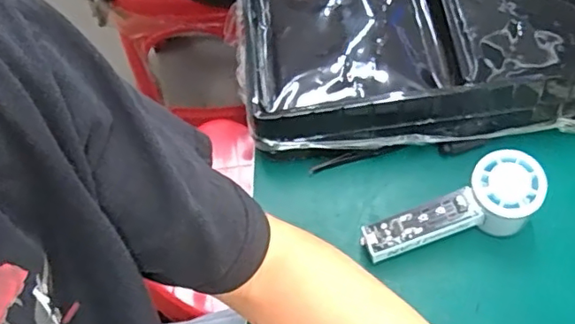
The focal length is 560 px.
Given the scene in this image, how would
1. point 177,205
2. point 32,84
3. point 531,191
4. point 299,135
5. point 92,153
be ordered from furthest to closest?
point 299,135 → point 531,191 → point 177,205 → point 92,153 → point 32,84

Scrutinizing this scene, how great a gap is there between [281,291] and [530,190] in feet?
0.698

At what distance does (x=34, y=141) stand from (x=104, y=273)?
0.095 meters

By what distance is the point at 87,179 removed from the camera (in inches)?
11.24

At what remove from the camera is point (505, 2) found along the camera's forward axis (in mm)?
550

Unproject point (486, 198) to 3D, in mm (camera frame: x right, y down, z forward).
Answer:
(158, 29, 429)

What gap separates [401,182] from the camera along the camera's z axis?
0.502m

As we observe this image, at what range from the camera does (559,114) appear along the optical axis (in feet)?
1.588

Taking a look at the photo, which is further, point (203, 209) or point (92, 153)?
point (203, 209)

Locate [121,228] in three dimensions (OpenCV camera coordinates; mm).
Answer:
(-88, 36, 317)

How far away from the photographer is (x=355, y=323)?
34.9 cm

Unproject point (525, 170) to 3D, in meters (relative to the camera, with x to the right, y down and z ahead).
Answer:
(0.190, 0.007, 0.430)

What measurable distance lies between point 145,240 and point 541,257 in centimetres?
32.5

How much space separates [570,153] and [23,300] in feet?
1.454

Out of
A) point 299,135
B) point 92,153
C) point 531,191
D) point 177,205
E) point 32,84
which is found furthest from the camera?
point 299,135

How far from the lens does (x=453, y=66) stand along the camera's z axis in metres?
0.503

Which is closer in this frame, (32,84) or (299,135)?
(32,84)

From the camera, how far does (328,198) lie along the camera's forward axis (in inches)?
19.63

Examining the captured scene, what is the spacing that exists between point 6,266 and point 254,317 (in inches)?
6.90

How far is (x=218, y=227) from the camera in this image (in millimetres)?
350

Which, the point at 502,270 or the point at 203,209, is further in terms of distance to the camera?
the point at 502,270

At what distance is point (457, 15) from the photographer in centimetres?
52.7

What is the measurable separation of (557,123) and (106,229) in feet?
1.318
